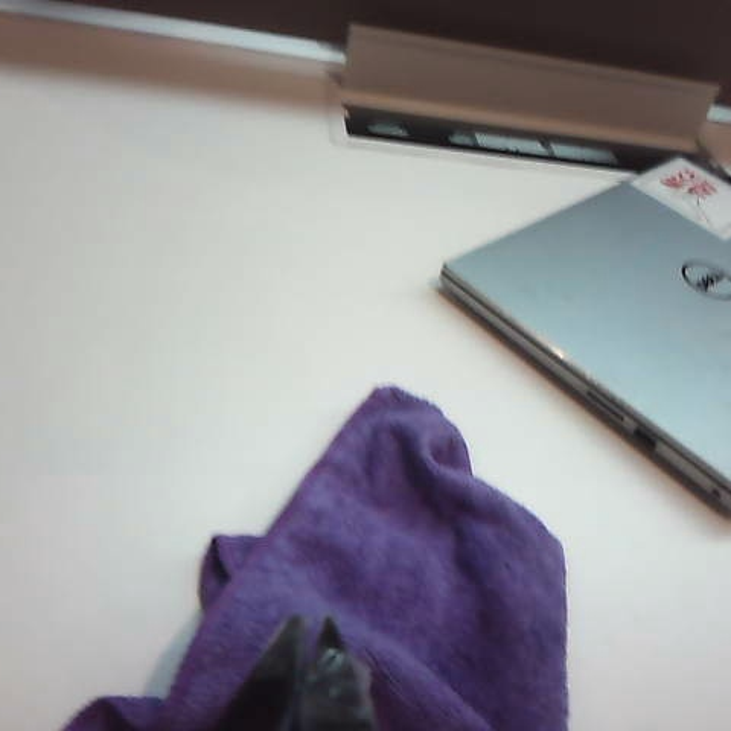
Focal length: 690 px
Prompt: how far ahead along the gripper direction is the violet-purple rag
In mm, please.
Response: Approximately 149 millimeters.

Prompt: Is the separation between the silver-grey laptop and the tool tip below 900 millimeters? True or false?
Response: True.

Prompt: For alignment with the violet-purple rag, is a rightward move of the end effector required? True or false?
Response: True.

